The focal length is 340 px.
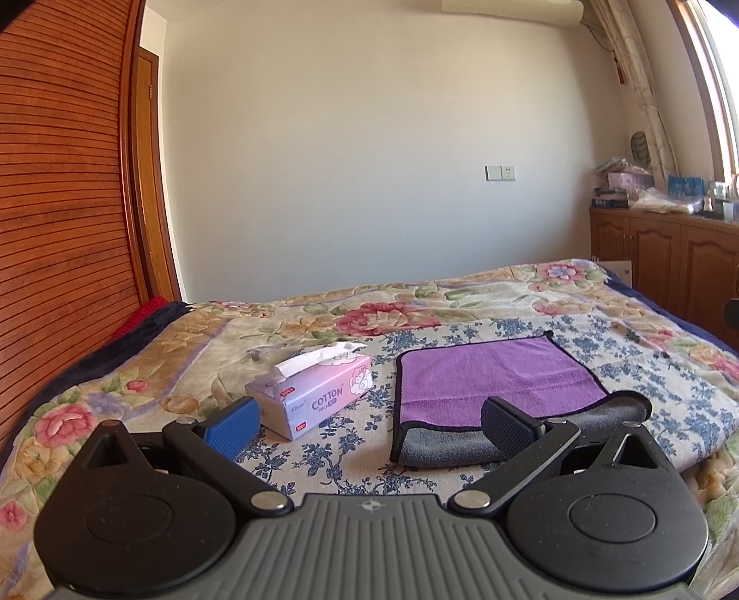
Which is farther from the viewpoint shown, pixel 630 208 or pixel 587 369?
pixel 630 208

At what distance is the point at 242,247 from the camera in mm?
1844

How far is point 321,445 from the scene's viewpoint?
0.38 metres

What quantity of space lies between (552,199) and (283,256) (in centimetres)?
158.7

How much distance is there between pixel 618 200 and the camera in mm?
1443

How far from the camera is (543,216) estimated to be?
5.750 feet

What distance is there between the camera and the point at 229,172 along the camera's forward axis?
1.70 metres

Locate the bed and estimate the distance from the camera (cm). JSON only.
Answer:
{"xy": [185, 369], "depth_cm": 63.5}

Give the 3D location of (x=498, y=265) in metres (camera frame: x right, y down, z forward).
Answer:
(0.712, -0.306, 1.850)

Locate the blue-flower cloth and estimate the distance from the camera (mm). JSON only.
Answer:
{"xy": [351, 457], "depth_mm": 352}

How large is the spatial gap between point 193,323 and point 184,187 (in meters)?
1.33

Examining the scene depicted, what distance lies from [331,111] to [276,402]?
1.73 m

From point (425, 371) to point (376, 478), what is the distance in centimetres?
24.3

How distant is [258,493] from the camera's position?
62 millimetres

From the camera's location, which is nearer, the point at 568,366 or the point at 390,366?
the point at 568,366

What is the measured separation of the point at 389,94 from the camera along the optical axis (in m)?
1.57

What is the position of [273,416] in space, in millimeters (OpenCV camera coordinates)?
(-122, 119, 398)

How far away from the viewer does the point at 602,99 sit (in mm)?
1473

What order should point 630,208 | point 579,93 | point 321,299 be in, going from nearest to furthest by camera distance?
point 321,299 → point 630,208 → point 579,93
